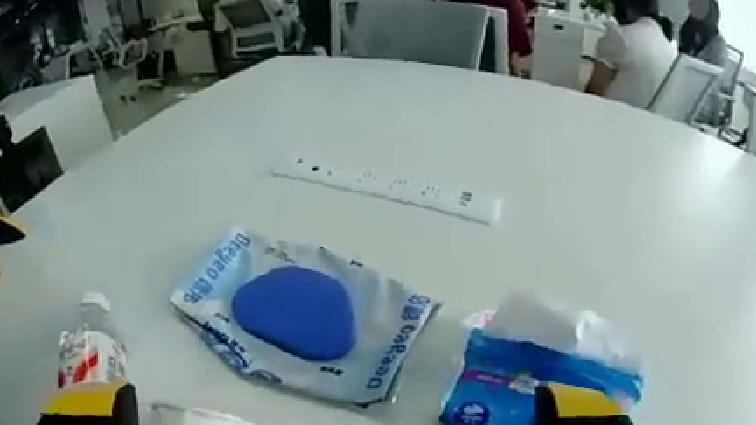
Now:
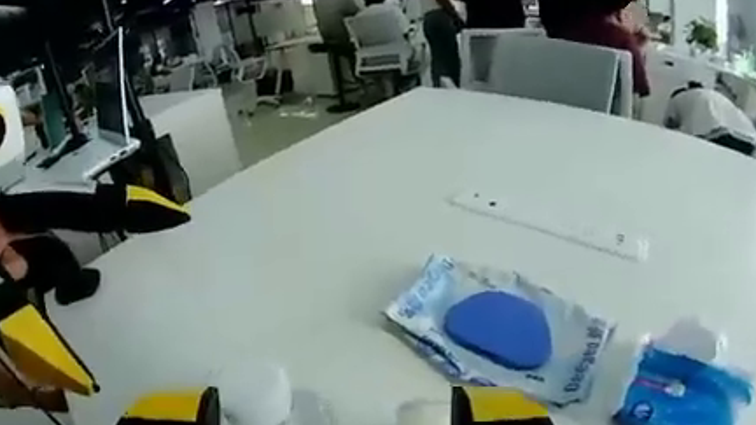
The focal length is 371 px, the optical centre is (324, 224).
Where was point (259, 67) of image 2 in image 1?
[140, 50]
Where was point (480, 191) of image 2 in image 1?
[305, 156]
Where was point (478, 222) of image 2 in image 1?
[297, 191]
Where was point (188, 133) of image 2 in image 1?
[61, 124]
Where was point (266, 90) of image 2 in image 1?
[149, 72]
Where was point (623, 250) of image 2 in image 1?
[471, 213]
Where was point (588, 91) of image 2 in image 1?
[455, 49]
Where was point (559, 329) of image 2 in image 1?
[365, 310]
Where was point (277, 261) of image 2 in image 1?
[91, 251]
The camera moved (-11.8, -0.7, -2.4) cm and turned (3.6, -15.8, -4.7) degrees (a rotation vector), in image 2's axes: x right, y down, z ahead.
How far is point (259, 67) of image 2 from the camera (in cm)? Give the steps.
Same point in image 1: (140, 50)
Lens distortion: too large to triangulate
Depth: about 447.7 cm
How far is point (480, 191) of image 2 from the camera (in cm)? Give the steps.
Same point in image 1: (305, 156)
Lens distortion: too large to triangulate
Depth: about 54.8 cm
